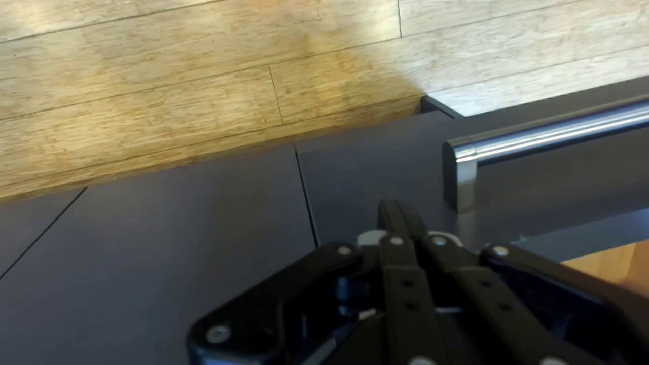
Q1. Along the viewing direction, how far away is point (321, 50)? Reply in plain English.
A1. It's 31.5 inches away.

Q2. How far back from the lens is point (386, 278)? Reply in plain English.
A2. Roughly 3.9 inches from the viewpoint.

Q3. Would you say point (53, 236) sits under 10 inches away from the camera?
A3. no

Q4. If I'm looking through this camera, how far away is point (149, 297)? Reply in plain English.
A4. Approximately 16.1 inches.

Q5. Is the separation between point (373, 95) and the camera under 10 inches?
A5. no

Q6. Based on this photo, what's the distance between point (386, 278) and point (485, 47)? Reply in plain English.
A6. About 35.2 inches.

